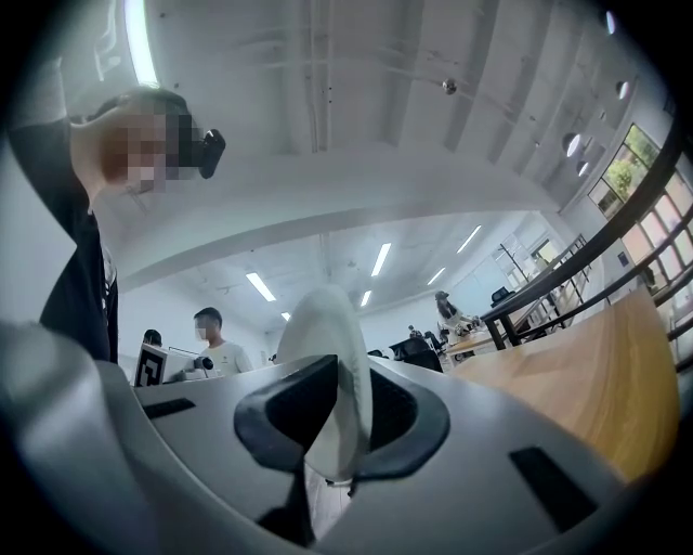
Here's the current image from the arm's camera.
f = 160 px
### The point at [431, 176] closer than the point at [390, 213]?
no

### Report the point-to-point distance between the point at [431, 176] and the point at [452, 312]. Use feet.
~6.9 feet

### If I'm looking through this camera, how far away is the point at [243, 320] in feet?
~16.3 feet

